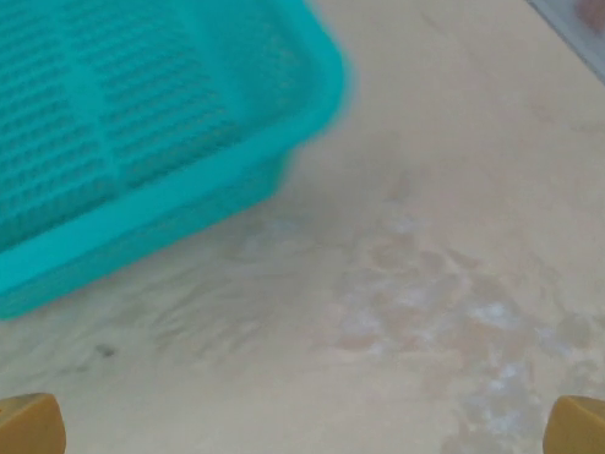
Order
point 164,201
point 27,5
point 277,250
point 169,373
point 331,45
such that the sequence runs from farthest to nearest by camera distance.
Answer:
point 27,5
point 277,250
point 169,373
point 331,45
point 164,201

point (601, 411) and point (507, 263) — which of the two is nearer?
point (601, 411)

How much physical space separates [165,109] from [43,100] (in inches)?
3.68

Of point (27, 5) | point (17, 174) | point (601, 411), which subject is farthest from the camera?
point (27, 5)

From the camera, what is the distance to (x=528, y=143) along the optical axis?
0.31 meters

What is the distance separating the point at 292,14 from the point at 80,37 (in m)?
0.22

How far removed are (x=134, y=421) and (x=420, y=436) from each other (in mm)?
154

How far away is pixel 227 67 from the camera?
1.124 feet

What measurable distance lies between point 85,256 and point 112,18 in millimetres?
261

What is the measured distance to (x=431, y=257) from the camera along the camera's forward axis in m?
0.28

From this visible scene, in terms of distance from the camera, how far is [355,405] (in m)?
0.25

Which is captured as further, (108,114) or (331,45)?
(108,114)

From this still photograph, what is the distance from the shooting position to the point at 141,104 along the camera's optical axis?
0.34 meters

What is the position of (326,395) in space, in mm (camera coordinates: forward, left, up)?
(257, -13, -91)

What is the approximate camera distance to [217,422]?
0.836 ft

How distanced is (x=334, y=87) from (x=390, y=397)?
161 mm

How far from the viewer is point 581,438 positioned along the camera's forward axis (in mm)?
82

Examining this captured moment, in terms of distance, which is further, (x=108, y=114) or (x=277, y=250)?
(x=108, y=114)

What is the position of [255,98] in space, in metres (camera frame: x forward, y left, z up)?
(0.319, 0.031, 0.084)

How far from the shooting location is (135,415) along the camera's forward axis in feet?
0.85

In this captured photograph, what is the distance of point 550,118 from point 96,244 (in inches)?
11.34

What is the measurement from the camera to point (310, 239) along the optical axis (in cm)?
29.5

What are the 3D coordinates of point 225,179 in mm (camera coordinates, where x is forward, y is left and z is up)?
(194, 31, 19)
